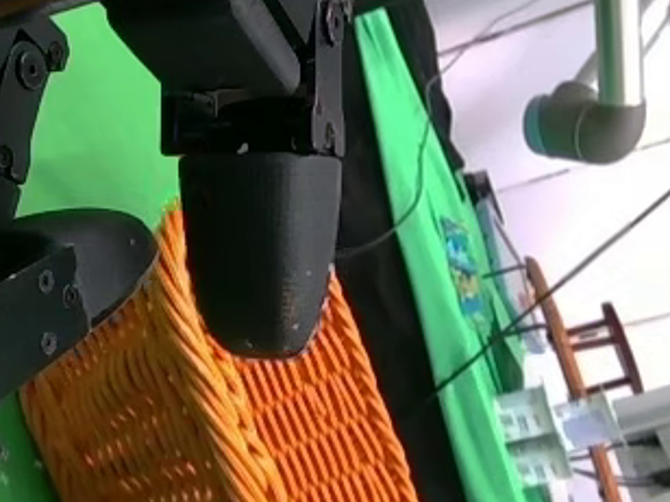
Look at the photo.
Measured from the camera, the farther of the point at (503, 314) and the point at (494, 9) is the point at (494, 9).
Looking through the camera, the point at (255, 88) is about 0.4 ft away.
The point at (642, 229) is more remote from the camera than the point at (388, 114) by 3.6 ft.
